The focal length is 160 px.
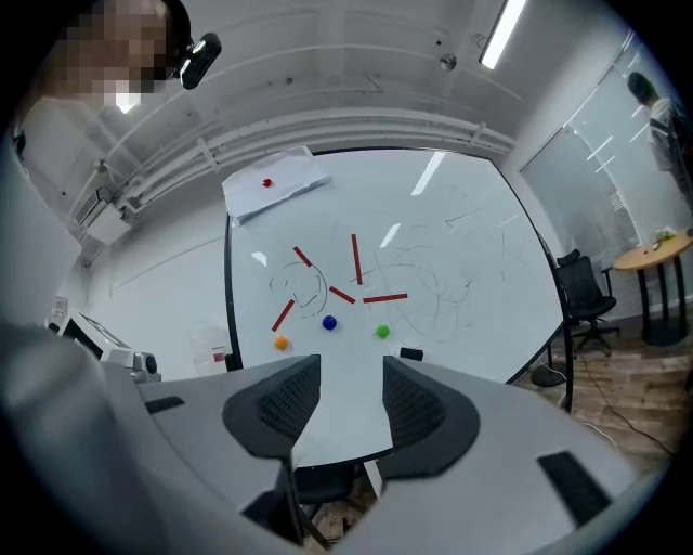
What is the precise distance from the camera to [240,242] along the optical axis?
386 mm

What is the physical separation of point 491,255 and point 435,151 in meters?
0.493

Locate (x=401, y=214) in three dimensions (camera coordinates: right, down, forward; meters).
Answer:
(0.151, -0.174, 0.434)

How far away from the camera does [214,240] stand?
1235 mm

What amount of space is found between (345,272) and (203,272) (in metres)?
1.480

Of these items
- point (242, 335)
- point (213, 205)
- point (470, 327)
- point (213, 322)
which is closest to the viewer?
point (242, 335)

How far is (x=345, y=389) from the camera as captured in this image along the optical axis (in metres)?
0.306

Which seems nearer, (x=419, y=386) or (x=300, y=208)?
(x=419, y=386)

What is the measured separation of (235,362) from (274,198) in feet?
1.437

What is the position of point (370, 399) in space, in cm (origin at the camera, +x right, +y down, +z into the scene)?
(5.0, 26.8, 30.1)

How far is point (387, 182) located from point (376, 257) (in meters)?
0.265

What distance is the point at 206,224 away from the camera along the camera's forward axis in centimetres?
127.6

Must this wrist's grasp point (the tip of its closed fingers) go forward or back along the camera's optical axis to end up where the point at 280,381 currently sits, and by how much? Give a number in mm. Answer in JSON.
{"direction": "back", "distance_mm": 39}

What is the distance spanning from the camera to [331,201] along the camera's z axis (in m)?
0.434

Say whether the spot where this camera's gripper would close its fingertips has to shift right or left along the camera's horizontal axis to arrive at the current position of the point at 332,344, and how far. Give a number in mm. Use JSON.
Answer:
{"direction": "left", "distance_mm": 25}

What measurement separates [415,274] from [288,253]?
12.43 inches

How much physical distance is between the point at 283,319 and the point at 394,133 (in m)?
2.011

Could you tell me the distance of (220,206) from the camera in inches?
51.96

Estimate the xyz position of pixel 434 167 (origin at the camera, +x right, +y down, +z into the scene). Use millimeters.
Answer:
(331, -411, 513)

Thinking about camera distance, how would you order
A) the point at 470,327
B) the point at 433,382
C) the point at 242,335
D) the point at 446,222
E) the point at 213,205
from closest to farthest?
the point at 433,382 < the point at 242,335 < the point at 470,327 < the point at 446,222 < the point at 213,205

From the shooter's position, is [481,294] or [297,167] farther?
[297,167]

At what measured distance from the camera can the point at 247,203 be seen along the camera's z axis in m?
0.411

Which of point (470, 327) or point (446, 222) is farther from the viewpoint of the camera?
point (446, 222)

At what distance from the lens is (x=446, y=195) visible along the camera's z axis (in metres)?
0.472

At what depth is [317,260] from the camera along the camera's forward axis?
0.382 meters

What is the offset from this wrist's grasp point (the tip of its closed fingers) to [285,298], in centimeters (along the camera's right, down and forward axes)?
(-13.4, 0.0, 24.7)

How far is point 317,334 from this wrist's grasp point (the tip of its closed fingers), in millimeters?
248
